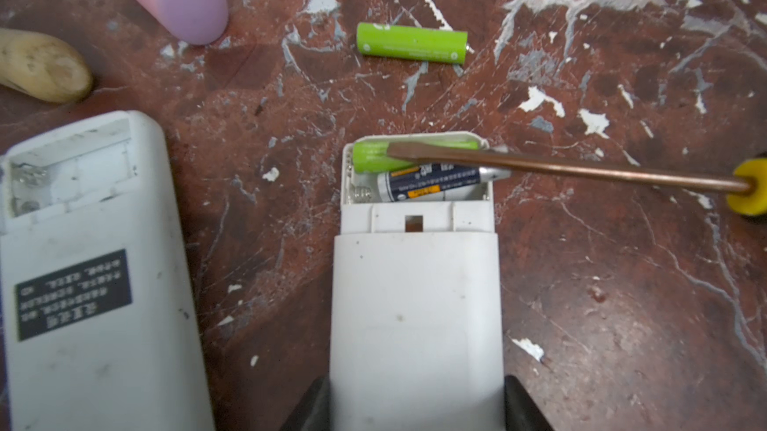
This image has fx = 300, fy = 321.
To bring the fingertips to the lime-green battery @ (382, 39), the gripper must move 1.3 centimetres left, 9.7 centimetres up and 7.2 centimetres forward.
